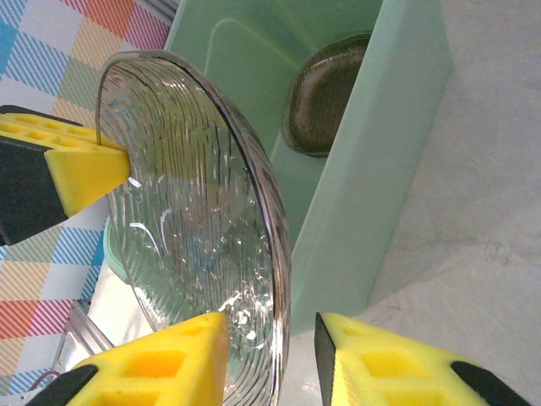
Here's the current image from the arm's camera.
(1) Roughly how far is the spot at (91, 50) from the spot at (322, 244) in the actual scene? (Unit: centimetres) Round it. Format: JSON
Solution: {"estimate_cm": 72}
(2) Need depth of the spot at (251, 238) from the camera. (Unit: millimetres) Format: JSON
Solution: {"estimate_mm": 123}
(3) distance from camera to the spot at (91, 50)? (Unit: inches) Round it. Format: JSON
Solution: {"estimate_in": 27}
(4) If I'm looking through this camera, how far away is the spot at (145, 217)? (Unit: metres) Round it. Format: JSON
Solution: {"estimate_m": 0.18}
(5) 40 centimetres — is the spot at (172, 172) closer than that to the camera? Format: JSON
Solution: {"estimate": true}
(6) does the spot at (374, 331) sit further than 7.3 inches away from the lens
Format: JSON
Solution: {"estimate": false}
